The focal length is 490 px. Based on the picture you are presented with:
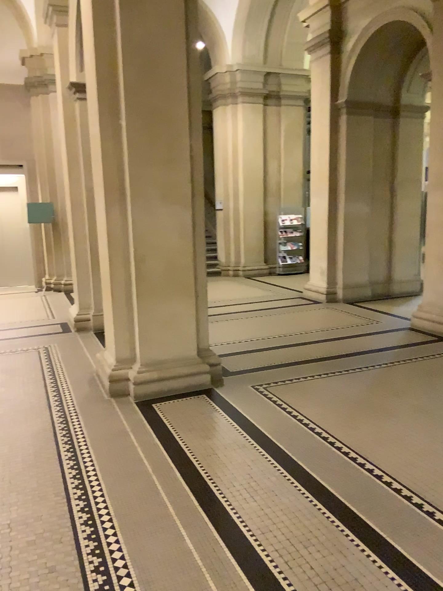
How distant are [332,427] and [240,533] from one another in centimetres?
135

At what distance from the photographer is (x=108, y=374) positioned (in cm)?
448

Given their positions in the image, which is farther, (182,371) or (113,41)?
(182,371)

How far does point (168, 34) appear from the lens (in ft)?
13.0

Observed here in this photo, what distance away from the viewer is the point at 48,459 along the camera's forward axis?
3.22 metres

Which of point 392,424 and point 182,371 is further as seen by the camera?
point 182,371

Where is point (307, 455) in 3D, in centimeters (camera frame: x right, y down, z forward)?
(56, 108, 319)

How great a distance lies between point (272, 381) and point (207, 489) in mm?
1849

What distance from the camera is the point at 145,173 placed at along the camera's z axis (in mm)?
4109

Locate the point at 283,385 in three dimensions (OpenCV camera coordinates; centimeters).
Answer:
(57, 87, 444)

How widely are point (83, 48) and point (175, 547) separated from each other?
4.03 metres

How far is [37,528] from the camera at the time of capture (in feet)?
8.26

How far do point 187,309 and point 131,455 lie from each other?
4.89 feet

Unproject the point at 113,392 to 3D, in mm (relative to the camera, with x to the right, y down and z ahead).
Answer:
(-963, 926, 4391)

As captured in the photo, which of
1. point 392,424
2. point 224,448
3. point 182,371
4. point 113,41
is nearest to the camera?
point 224,448

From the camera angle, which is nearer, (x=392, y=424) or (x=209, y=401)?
(x=392, y=424)

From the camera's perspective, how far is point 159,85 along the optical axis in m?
4.02

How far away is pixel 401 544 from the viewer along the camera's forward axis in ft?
7.65

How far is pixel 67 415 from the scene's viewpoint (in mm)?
3895

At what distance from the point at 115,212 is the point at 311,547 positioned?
9.56ft

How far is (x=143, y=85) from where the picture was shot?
3.99 metres

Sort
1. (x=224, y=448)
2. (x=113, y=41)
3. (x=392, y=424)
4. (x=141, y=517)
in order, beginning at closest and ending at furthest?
(x=141, y=517), (x=224, y=448), (x=392, y=424), (x=113, y=41)

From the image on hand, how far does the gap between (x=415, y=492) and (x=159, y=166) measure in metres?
3.04
